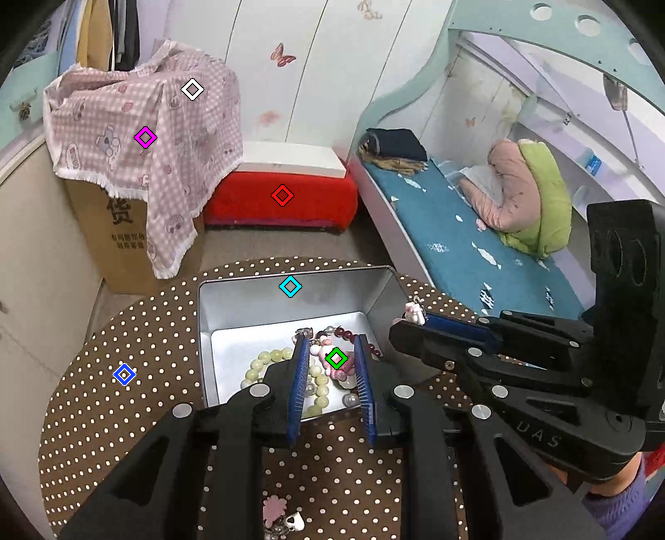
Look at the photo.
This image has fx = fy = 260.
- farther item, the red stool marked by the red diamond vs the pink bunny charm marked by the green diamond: The red stool.
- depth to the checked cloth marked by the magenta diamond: 42.6 centimeters.
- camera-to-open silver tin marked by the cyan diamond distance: 17.7 centimeters.
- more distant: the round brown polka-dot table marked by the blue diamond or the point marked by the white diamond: The point marked by the white diamond.
